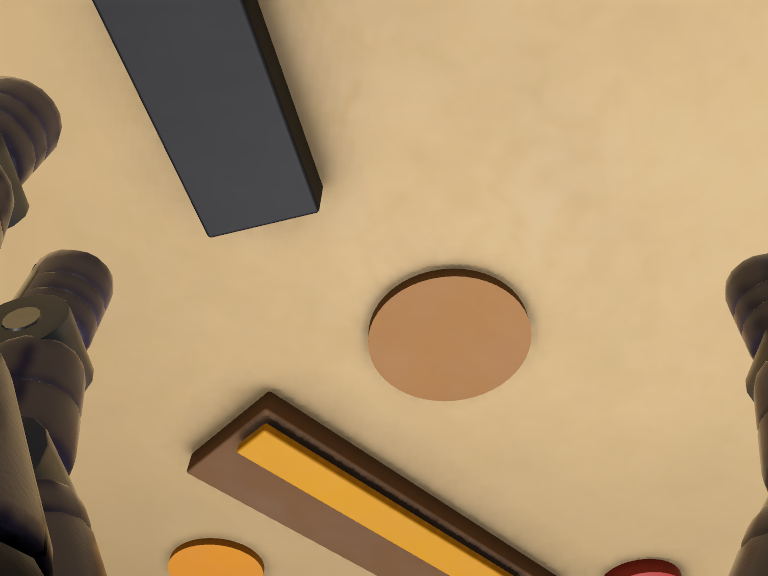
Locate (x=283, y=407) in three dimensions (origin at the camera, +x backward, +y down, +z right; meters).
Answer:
(-0.428, 0.079, -0.067)

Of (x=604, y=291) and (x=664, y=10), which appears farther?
(x=604, y=291)

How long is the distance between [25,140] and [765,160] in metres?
0.341

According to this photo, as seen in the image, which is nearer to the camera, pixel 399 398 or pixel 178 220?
pixel 178 220

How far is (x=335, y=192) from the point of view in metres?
0.344

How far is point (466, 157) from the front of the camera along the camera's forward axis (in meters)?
0.333

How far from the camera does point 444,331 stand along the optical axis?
390 mm

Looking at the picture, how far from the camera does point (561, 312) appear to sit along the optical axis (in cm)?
39.2

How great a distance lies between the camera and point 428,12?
291 millimetres

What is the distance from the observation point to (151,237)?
360mm

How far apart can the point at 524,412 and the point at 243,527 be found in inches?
9.75

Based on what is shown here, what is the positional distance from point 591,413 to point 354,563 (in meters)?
0.227

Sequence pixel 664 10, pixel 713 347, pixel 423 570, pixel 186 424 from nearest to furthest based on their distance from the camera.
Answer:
pixel 664 10
pixel 713 347
pixel 186 424
pixel 423 570

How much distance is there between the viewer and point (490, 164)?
0.335 metres

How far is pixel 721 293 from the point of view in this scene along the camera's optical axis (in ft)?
1.259

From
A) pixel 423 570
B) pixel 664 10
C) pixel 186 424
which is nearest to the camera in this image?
pixel 664 10

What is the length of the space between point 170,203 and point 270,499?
0.774 feet

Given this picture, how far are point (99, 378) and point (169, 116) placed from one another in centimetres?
21.1

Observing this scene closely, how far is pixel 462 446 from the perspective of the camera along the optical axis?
1.518ft

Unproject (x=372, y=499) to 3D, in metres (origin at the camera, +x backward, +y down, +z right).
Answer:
(-0.450, 0.148, -0.008)

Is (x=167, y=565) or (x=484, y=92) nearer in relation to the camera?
(x=484, y=92)

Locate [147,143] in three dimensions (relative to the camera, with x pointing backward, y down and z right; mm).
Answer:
(-328, -74, -120)

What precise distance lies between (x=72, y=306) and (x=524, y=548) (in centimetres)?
48.1
